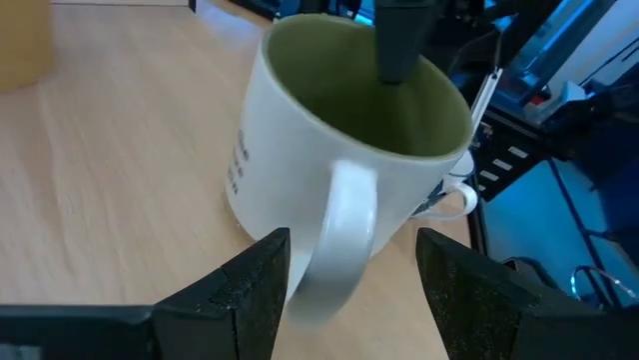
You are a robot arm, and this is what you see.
Prompt: Measure how far the handle at [342, 250] is from the gripper's fingertips. Use centimetres. Answer in a sentence.
Response: From the end effector fingertips to the handle at [342, 250] it is 2.0 cm.

